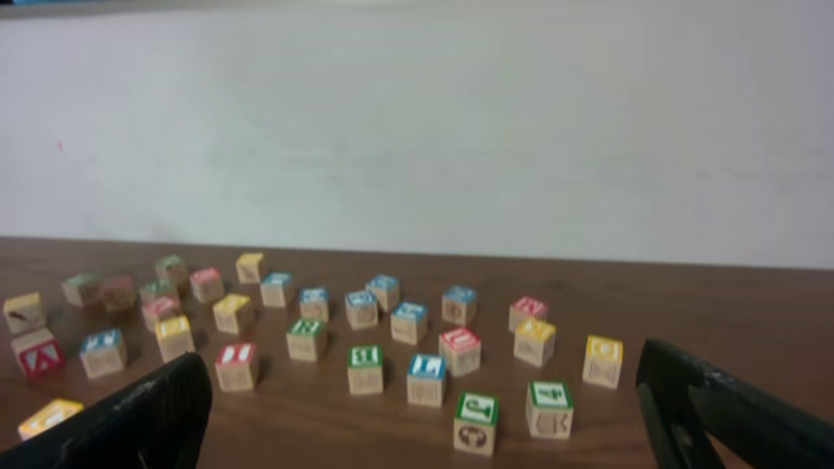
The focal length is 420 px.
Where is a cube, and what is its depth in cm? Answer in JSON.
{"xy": [476, 414], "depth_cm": 31.6}
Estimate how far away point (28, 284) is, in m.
0.592
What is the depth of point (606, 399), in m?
0.366
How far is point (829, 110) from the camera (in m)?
0.515
